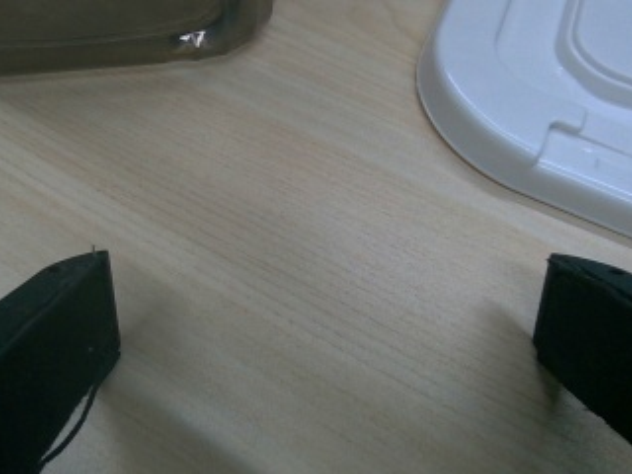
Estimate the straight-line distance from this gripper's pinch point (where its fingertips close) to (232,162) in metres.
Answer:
0.04

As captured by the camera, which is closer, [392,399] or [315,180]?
[392,399]

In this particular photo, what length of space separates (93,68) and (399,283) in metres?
0.11

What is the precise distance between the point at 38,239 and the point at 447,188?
10.7cm

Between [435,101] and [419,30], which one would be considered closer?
[435,101]

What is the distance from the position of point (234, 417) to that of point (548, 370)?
68 mm

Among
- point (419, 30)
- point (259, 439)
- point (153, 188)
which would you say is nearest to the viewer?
point (259, 439)

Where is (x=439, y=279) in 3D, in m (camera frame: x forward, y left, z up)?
(0.105, -0.029, -0.010)

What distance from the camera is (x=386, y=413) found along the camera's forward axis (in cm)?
9.0

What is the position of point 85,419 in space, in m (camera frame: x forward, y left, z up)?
(0.085, 0.048, -0.038)

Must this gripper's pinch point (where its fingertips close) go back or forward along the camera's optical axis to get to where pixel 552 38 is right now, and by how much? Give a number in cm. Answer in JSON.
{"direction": "forward", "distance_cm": 2.2}

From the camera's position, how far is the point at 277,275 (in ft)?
0.34

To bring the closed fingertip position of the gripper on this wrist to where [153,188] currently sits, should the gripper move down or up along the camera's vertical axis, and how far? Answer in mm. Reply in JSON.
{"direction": "up", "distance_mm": 19}

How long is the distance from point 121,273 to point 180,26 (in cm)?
7.8

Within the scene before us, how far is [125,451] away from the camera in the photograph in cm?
8.3

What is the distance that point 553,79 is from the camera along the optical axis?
0.422 feet

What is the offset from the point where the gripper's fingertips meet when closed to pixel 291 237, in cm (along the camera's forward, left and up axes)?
(-0.5, 0.7, 0.6)

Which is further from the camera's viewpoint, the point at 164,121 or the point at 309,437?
the point at 164,121

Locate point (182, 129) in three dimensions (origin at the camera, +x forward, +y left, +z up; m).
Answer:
(0.121, 0.039, 0.031)

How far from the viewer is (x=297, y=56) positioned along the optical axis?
0.14 m

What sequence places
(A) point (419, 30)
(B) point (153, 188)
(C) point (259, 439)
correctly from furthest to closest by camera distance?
(A) point (419, 30), (B) point (153, 188), (C) point (259, 439)

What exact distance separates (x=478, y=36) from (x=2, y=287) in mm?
145

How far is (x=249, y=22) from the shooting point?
13.7cm

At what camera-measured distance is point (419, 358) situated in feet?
0.32

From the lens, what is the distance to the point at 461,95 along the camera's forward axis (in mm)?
118

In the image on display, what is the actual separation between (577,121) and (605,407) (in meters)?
0.07

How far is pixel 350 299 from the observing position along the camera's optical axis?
101mm
